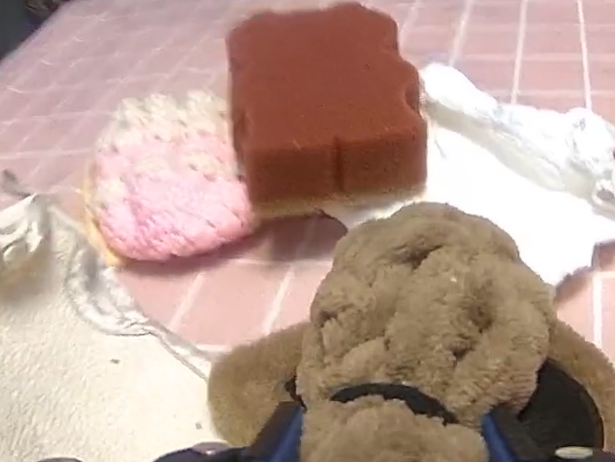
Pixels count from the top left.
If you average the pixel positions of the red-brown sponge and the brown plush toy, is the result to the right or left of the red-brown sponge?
right
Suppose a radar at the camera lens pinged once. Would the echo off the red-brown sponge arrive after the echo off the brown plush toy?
yes
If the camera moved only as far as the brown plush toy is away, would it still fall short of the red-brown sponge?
yes
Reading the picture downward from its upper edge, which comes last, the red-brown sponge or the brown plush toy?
the brown plush toy
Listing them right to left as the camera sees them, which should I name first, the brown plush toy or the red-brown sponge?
the brown plush toy
